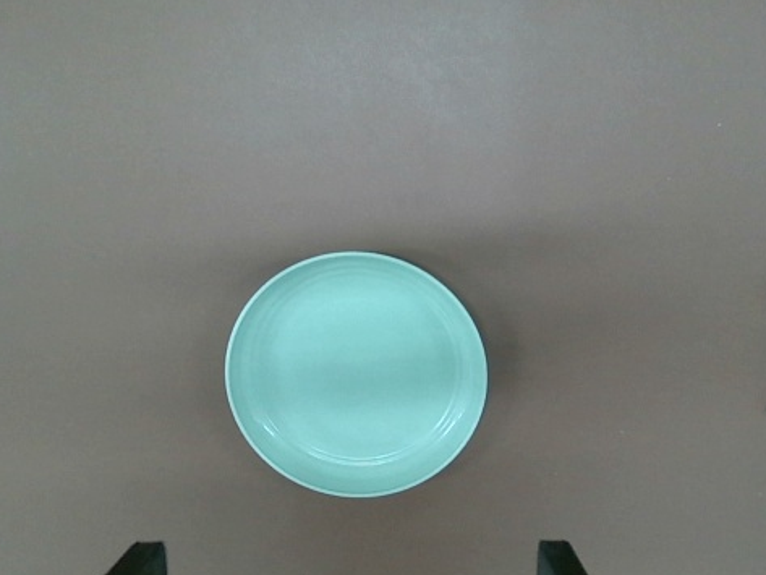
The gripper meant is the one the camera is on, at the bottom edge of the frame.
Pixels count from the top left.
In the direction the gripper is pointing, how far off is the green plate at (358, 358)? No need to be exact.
Approximately 33 cm.
